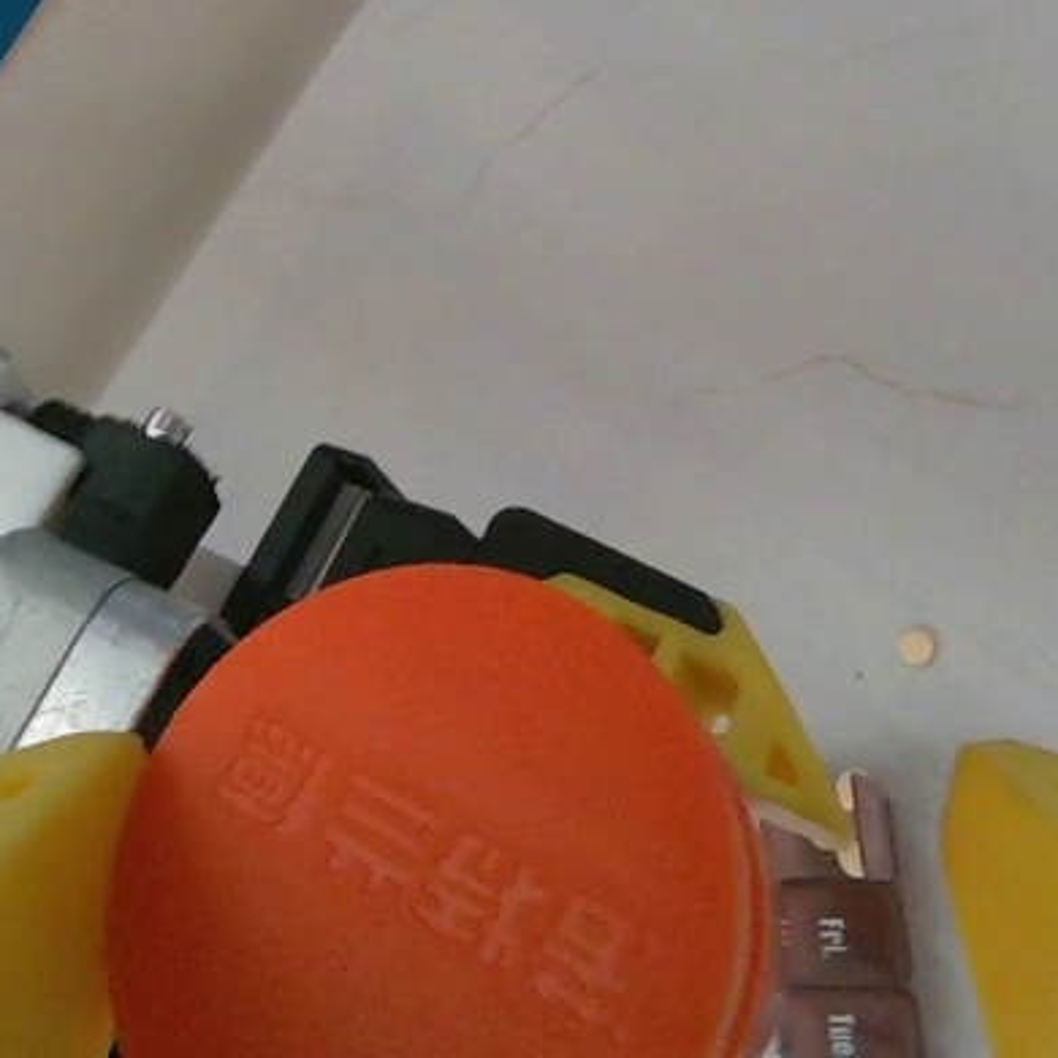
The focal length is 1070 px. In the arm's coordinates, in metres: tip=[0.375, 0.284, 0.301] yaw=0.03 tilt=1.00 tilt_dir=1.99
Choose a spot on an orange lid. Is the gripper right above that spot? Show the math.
Orange lid: at (438, 826)
Going straight down, the gripper lands at: (552, 788)
Gap right in the image ≈ 0.002 m
Gap up in the image ≈ -0.004 m
Image right, in the arm's axes = (cos(yaw), sin(yaw)) = (cos(0.03), sin(0.03)) = (1.000, 0.030)
Image up, in the arm's axes = (-sin(yaw), cos(yaw)) = (-0.030, 1.000)
Move = gap right × image right + gap up × image up = 0.002 × (1.000, 0.030) + (-0.004) × (-0.030, 1.000) = (0.002, -0.004) m
Goal = tip + move = (0.375, 0.284) + (0.002, -0.004) = (0.377, 0.280) m
Distance to move = √(0.002² + (-0.004)²) = 0.004 m
Lined up (within 0.02 m)? 0.004 < 0.02, so yes
